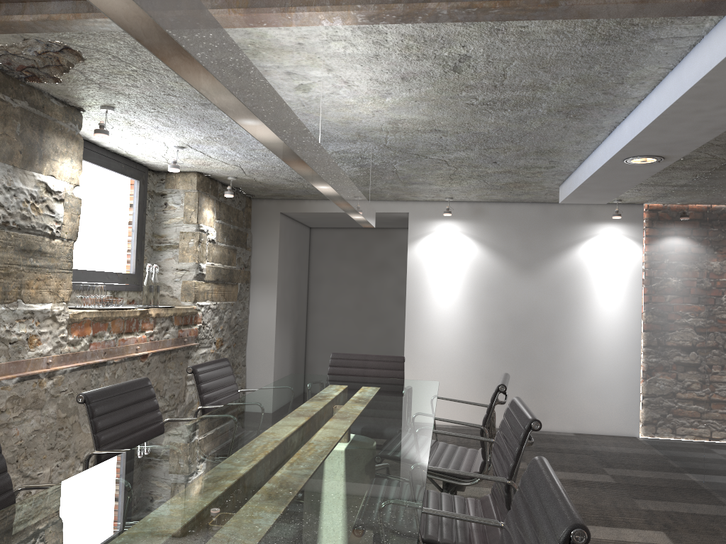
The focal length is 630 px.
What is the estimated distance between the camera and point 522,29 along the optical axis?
7.16 ft

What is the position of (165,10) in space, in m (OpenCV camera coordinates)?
(-0.32, -0.43, 1.02)

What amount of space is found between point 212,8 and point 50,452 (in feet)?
7.91

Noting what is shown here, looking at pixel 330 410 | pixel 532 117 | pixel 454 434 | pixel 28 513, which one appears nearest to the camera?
pixel 28 513

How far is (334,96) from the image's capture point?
2998mm

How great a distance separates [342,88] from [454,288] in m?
3.46

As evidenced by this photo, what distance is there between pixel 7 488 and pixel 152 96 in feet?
6.69

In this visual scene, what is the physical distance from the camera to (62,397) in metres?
3.29

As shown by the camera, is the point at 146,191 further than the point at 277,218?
No

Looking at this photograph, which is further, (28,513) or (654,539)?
(654,539)

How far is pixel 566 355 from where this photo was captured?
231 inches

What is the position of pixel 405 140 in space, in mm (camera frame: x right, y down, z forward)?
(254, -793, 3791)

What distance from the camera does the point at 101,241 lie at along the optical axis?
4.33 metres

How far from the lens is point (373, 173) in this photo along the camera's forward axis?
16.0ft

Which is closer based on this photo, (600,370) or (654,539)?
(654,539)

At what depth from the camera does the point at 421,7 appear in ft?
6.12

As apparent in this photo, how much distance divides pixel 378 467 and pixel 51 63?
7.33 ft

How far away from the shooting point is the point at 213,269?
5.31 meters

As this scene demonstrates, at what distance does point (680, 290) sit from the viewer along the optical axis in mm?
4826

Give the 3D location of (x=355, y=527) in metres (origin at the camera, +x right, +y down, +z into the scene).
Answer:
(-0.02, 0.55, 1.35)

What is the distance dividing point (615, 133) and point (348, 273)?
4.53 metres

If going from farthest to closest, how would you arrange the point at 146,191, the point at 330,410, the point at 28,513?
the point at 146,191 → the point at 330,410 → the point at 28,513

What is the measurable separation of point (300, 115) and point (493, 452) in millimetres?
1976
